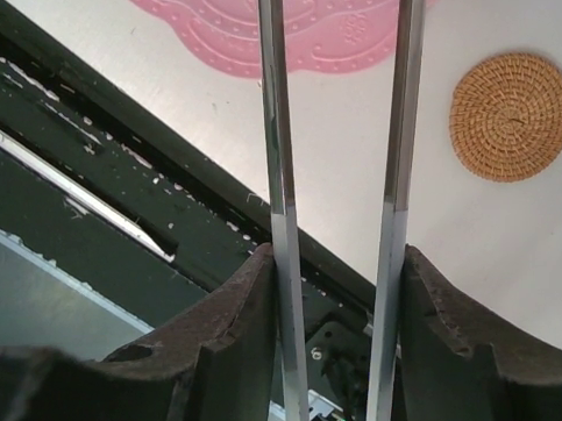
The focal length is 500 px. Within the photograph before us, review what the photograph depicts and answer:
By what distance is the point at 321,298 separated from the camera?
43.4cm

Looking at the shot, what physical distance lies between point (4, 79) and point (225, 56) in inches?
6.44

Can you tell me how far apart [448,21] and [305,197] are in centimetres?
17.1

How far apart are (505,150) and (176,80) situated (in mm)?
256

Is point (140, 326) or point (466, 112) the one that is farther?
point (140, 326)

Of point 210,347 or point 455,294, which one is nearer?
point 210,347

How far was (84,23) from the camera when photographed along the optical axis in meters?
0.368

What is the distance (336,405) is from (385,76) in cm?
30.2

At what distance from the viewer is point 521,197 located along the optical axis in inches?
15.35

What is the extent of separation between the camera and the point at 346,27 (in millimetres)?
344

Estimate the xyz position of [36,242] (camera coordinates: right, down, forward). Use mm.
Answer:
(-192, 25, 426)

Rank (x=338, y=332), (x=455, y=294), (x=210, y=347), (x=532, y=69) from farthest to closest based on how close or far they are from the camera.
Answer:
(x=338, y=332)
(x=532, y=69)
(x=455, y=294)
(x=210, y=347)

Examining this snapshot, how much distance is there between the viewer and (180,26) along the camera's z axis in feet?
1.151

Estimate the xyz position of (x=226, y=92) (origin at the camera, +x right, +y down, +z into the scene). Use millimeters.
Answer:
(-39, -88, 378)

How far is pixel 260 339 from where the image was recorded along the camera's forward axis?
0.100m

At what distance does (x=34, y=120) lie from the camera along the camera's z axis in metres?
0.395

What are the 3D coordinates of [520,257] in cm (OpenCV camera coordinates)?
(20.6, 4.1, 40.9)

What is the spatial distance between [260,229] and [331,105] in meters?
0.119

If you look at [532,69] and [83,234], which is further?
[83,234]

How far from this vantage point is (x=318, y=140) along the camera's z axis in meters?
0.385

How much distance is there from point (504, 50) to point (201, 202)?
0.260 meters

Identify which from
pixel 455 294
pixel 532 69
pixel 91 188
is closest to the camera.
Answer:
pixel 455 294

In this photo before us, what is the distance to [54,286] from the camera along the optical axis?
44.2cm
